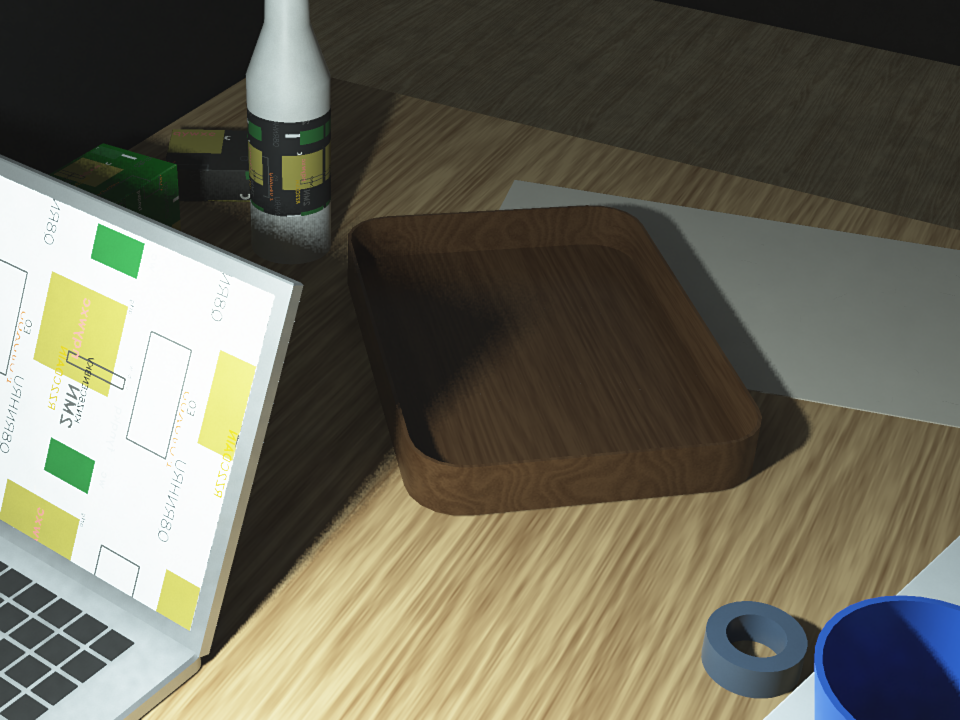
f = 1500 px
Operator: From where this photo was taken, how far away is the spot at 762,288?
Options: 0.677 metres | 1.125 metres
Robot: 1.125 metres
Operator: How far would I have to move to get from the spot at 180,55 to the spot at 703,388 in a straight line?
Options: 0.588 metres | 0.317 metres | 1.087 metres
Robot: 0.588 metres
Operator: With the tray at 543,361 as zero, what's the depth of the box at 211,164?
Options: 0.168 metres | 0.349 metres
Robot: 0.168 metres
